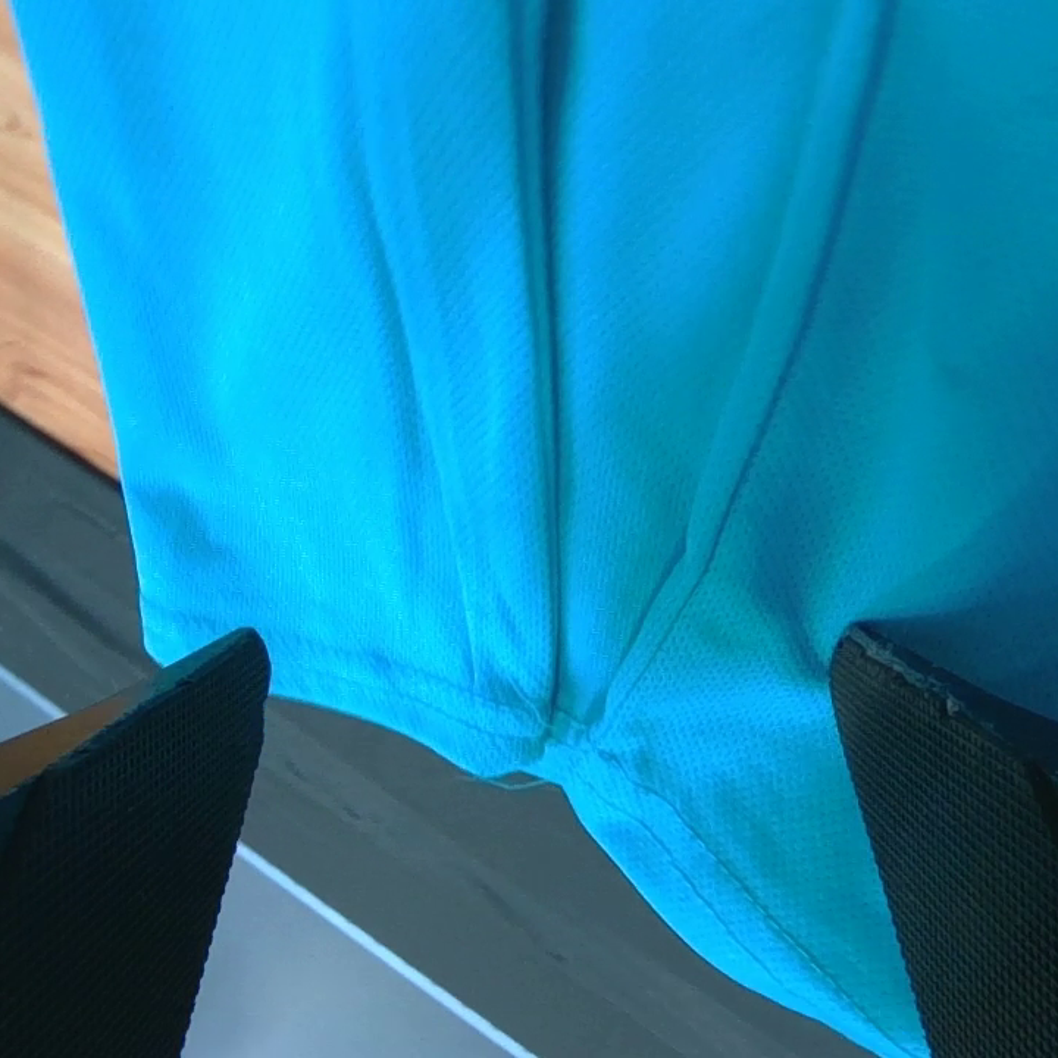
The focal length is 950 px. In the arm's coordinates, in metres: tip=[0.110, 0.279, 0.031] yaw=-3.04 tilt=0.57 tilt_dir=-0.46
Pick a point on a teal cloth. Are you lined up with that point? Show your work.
Teal cloth: pixel (681, 332)
Spot straight below the gripper: (588, 597)
Offset right in the picture ≈ 0.011 m
Offset up in the picture ≈ 0.046 m
Picture right, in the arm's axes = (cos(yaw), sin(yaw)) = (cos(-3.04), sin(-3.04)) = (-0.995, -0.101)
Picture up, in the arm's axes = (-sin(yaw), cos(yaw)) = (0.101, -0.995)
Move = offset right * picture right + offset up * picture up = 0.011 * (-0.995, -0.101) + 0.046 * (0.101, -0.995) = (-0.006, -0.047) m
Target = tip + move = (0.110, 0.279) + (-0.006, -0.047) = (0.104, 0.232) m
Distance to move = sqrt((-0.006)^2 + (-0.047)^2) = 0.047 m
Lined up (within 0.02 m)? 0.047 >= 0.02, so no
